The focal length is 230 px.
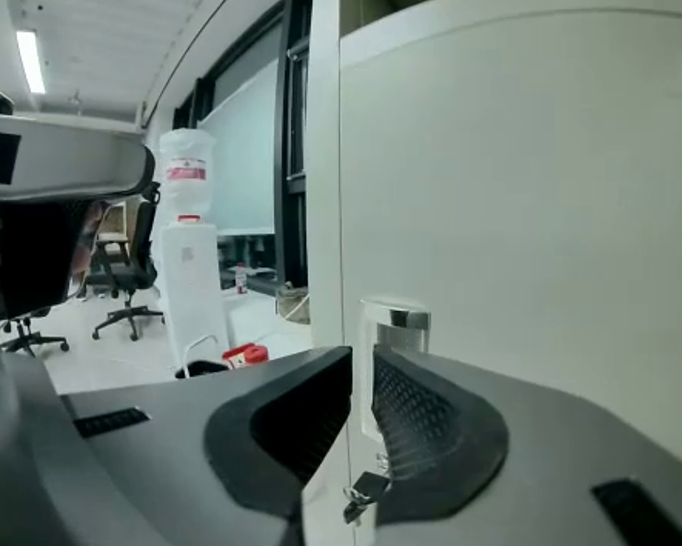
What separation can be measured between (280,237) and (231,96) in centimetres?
150.7

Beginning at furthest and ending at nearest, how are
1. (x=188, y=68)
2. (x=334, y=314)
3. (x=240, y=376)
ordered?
(x=188, y=68) → (x=334, y=314) → (x=240, y=376)

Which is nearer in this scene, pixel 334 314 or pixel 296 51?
pixel 334 314

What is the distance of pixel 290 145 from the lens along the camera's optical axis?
3.680 ft

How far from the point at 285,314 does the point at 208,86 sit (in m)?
2.70

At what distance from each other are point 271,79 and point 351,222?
1.74 m

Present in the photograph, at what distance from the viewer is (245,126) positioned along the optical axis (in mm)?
1475

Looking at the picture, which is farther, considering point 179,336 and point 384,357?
point 179,336

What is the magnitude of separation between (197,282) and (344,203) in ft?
3.85

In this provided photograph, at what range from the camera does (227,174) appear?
172.5 centimetres

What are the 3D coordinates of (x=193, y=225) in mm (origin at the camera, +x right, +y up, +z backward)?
(-712, 207, -1010)

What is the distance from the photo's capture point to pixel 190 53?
1483mm

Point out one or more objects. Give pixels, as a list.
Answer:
- chrome latch (396, 326)
- closed locker door (587, 206)

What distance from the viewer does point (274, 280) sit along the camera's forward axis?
1710mm

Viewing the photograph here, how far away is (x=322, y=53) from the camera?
4.78 inches

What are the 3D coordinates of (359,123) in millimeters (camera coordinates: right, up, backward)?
(10, 87, -119)

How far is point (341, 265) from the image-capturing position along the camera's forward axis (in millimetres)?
149

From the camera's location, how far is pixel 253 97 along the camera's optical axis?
1.38m
